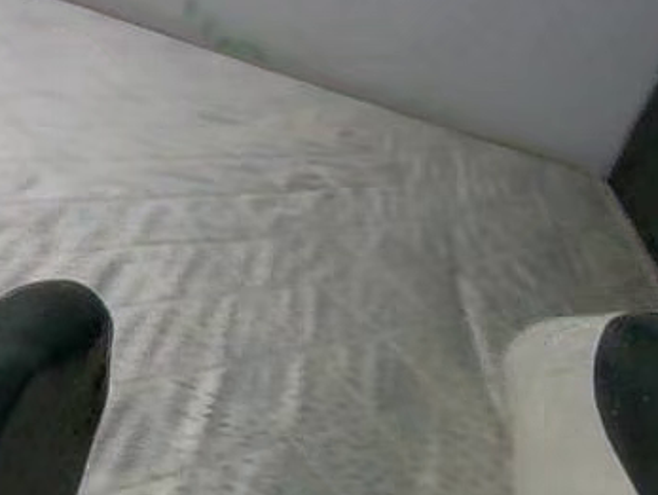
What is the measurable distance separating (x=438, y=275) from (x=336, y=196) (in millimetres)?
186

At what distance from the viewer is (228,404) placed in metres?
0.63

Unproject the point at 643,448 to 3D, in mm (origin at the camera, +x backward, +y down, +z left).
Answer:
(-90, 24, -37)

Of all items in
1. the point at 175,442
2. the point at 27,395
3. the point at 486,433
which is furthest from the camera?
the point at 486,433

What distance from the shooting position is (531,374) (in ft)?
2.28

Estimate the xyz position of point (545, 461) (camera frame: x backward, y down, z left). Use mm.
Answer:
(-588, 165, -166)

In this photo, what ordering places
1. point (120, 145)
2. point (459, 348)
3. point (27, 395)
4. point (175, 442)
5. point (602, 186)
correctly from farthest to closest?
point (602, 186), point (120, 145), point (459, 348), point (175, 442), point (27, 395)

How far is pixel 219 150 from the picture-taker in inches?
40.84

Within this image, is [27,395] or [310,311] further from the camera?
[310,311]

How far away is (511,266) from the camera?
1.01 m

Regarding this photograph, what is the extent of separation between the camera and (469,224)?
107.8 centimetres

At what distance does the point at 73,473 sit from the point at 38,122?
3.079 feet

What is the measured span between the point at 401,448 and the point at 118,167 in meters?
0.48

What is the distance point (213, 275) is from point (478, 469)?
31.9 centimetres

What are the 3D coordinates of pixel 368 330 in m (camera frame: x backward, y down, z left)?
(-0.789, 0.086, -0.041)

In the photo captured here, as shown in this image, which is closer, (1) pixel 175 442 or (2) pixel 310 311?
(1) pixel 175 442

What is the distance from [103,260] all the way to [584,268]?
2.145 feet

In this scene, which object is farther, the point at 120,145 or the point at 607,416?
the point at 120,145

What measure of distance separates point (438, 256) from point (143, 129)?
41.9 cm

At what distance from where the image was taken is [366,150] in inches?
47.18

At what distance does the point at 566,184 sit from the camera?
51.70 inches

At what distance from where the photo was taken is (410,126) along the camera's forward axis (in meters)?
1.35

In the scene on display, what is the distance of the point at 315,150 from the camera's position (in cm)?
113.8
